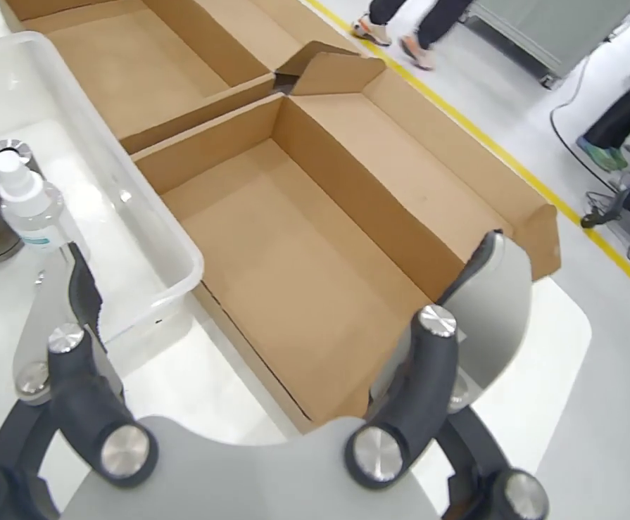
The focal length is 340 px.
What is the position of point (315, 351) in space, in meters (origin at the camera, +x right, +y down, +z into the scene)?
(-0.002, 0.086, 0.333)

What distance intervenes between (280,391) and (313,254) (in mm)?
149

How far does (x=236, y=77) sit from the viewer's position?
421 millimetres

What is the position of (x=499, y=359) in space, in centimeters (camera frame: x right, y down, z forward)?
(4.6, 2.5, 9.2)

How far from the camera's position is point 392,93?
516mm

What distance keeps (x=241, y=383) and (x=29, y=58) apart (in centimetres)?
37.1

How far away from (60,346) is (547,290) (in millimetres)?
554

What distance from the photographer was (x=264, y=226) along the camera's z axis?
1.207 ft

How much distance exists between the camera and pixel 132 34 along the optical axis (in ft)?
1.361

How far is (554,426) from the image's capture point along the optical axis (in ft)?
1.325

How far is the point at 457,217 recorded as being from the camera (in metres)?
0.412

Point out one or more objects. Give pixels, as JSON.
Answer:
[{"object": "bin", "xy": [179, 272]}]

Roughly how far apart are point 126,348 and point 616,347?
1694mm

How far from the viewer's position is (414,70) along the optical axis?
1.766 meters

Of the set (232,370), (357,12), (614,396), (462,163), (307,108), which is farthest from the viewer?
(357,12)

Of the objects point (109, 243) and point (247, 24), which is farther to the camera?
point (247, 24)

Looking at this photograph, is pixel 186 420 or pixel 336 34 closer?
pixel 186 420

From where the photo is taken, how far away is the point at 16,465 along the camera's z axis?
67mm
